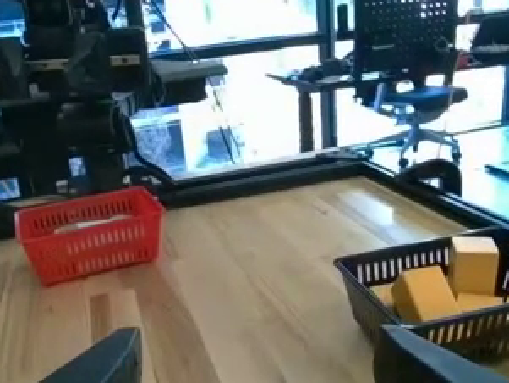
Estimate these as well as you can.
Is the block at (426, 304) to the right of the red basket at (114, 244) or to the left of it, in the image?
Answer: Right
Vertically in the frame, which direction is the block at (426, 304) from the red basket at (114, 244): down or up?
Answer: Down
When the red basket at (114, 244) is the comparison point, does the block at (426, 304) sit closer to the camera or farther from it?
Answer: Closer
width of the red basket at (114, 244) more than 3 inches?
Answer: Yes
